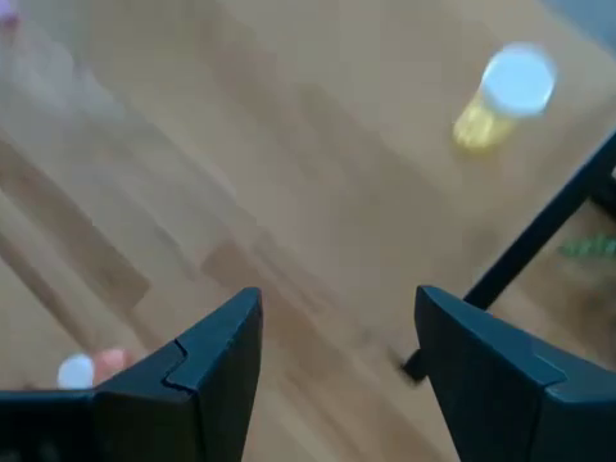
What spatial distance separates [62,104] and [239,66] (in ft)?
0.86

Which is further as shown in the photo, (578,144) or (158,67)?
(158,67)

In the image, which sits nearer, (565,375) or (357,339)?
(565,375)

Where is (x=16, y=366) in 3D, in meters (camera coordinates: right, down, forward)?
(-0.270, 0.125, 0.377)

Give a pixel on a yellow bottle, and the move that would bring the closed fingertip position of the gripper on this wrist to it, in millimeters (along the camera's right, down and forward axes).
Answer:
[502,98], offset (66, -71, 54)

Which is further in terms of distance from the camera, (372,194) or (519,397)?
(372,194)

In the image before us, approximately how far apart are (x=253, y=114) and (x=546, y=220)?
0.515 feet

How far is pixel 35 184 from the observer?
39.6 cm

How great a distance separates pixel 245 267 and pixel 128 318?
11.7 cm

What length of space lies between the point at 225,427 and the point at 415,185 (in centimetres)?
17.8

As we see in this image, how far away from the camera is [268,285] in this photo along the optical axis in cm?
36.9

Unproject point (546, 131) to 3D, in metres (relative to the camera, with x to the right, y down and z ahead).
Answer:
(0.126, -0.053, 0.220)

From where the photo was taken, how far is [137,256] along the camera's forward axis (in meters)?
0.38

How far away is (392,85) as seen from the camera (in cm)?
23.0

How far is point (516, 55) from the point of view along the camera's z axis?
0.538 ft

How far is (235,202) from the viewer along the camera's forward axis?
0.23 metres

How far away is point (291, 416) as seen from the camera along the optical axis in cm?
35.7

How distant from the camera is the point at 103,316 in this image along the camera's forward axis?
0.38 metres
